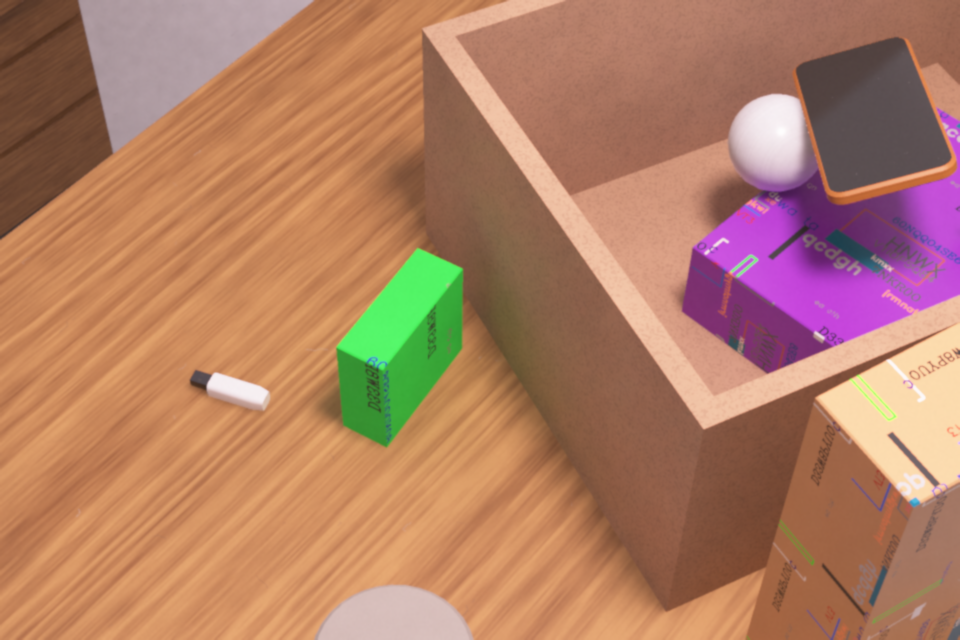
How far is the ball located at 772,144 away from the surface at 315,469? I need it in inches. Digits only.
13
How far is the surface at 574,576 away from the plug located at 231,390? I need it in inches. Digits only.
9
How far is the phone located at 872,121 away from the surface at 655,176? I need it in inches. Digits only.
8
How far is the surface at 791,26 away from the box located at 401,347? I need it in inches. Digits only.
14
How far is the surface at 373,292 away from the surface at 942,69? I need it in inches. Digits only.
17
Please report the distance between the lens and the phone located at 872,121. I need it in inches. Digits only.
36
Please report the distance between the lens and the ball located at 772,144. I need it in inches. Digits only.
37
